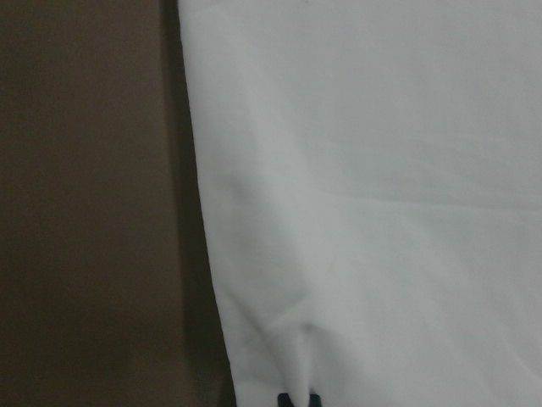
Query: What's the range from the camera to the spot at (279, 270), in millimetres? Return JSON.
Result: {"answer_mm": 178}
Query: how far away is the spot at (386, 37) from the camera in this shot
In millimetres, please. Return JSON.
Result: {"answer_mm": 228}
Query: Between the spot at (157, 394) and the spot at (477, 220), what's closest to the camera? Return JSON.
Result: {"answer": "spot at (157, 394)"}
